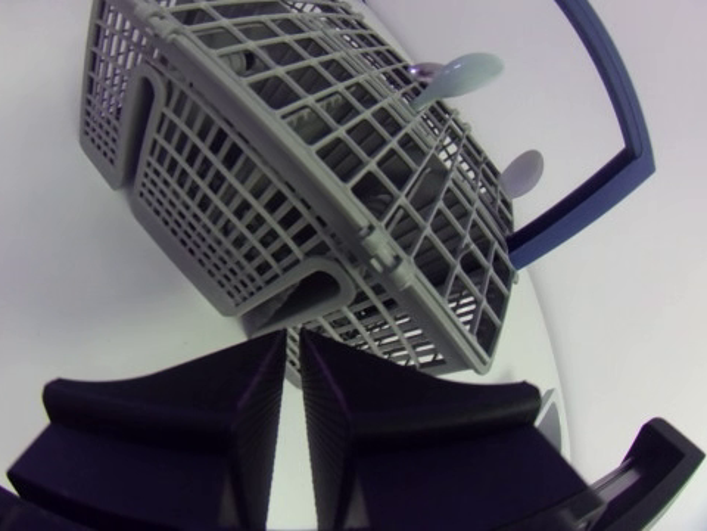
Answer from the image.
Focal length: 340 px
Prompt: how far past pixel (421,466) is pixel (89,255), depth-wise
Response: 92 millimetres.

Prompt: how far past pixel (315,186) is pixel (162,196), depth-wise
Response: 45 millimetres.

Prompt: What is the Euclidean distance between pixel (89,255) and pixel (421,466)?
Response: 176 millimetres.

Prompt: distance from camera to pixel (398,162)?
Response: 118 millimetres.

Prompt: i need the depth for pixel (363,323)
Response: 122 millimetres.

